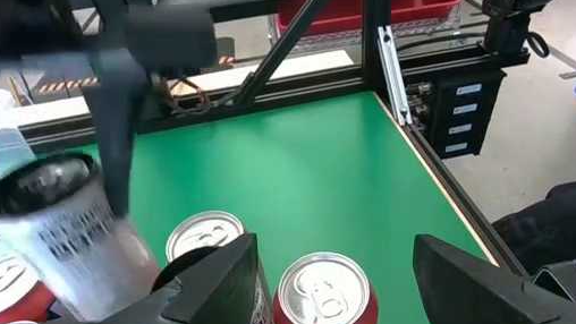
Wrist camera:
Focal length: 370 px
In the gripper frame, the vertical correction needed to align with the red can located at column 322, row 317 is 0.084 meters down.
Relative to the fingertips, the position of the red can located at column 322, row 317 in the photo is lower.
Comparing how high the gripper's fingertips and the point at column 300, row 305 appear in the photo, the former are higher.
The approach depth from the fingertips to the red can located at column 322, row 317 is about 0.070 meters.
